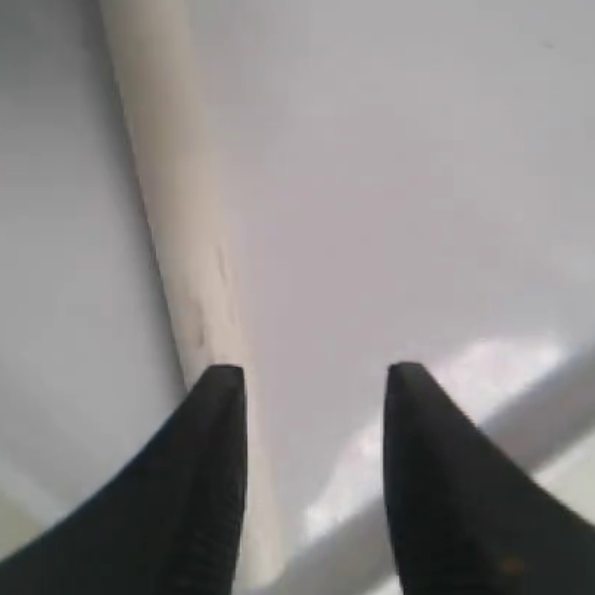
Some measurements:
* **fingertip-to-stick near 167,187 distance:** 2.3 inches
